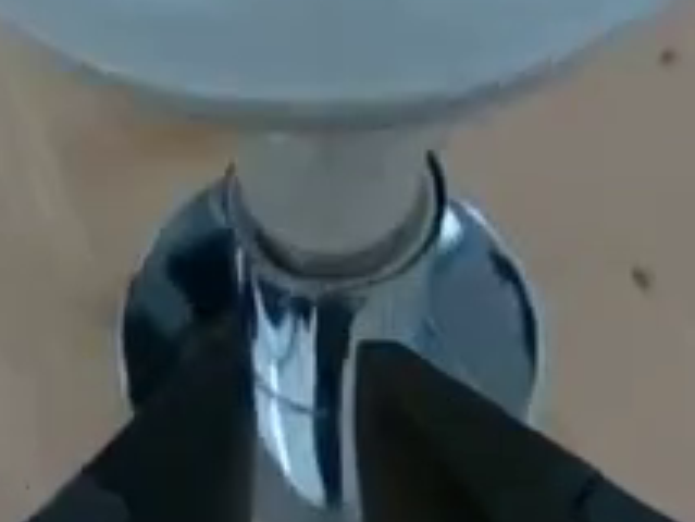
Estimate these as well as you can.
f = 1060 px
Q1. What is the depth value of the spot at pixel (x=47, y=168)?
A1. ~0.287 meters.

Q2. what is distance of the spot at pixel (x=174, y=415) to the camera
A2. ~0.085 meters.

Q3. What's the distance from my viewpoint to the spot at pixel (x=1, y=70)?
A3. ~0.303 meters.

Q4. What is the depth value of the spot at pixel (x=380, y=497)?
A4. ~0.094 meters.

